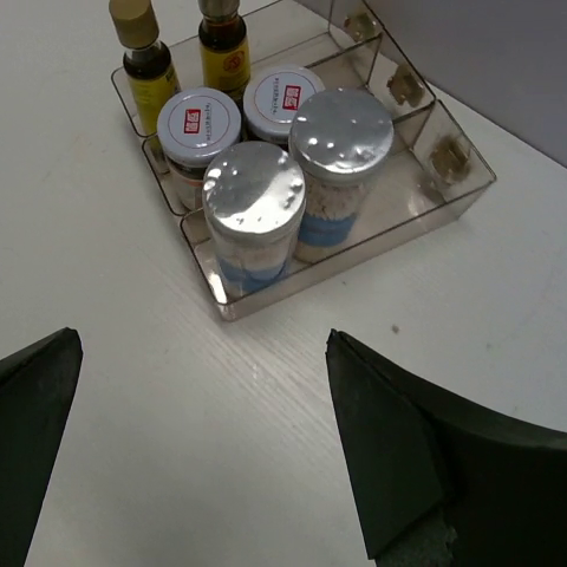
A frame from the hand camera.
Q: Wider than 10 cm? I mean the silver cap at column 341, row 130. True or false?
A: False
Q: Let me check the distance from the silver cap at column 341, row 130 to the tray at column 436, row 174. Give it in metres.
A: 0.163 m
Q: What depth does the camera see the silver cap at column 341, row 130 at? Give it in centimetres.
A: 26.1 cm
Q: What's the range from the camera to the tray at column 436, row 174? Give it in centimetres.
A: 38.1 cm
